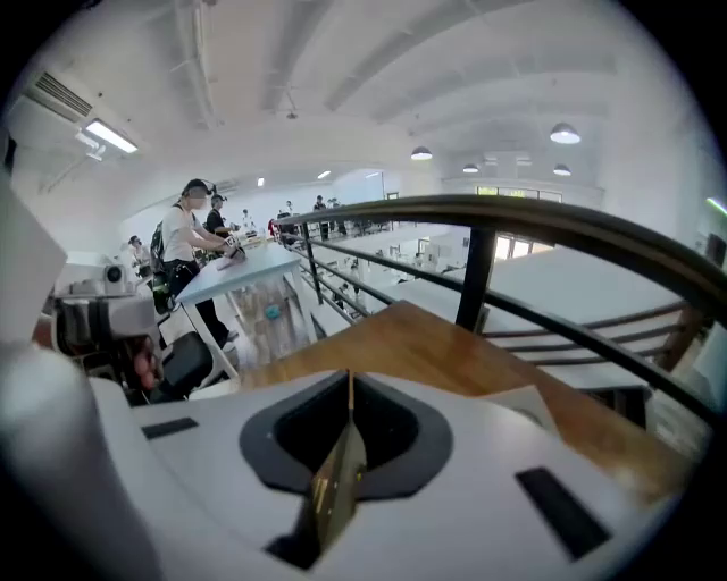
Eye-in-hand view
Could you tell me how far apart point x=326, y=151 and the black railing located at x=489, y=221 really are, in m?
Roughly 4.645 m.
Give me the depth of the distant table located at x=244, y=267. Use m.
Roughly 1.126 m from the viewpoint.
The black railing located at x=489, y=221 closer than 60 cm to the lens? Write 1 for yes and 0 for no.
1
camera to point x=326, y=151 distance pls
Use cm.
It's about 346.3 cm away.
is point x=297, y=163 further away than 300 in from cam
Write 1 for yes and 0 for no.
0
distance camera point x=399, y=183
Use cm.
The depth is 493.1 cm.
